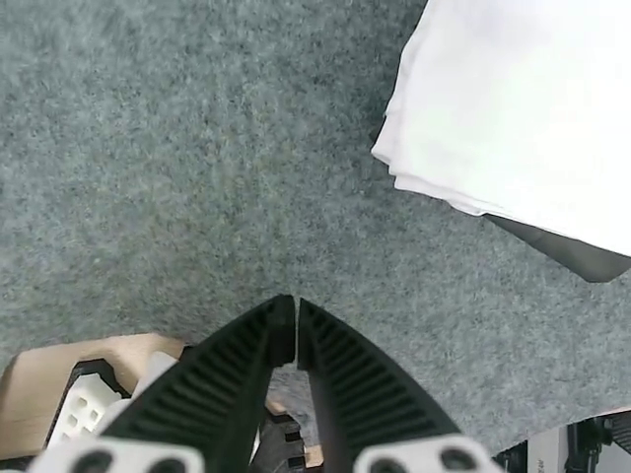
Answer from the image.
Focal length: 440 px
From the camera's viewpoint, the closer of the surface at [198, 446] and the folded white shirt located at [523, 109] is the surface at [198, 446].
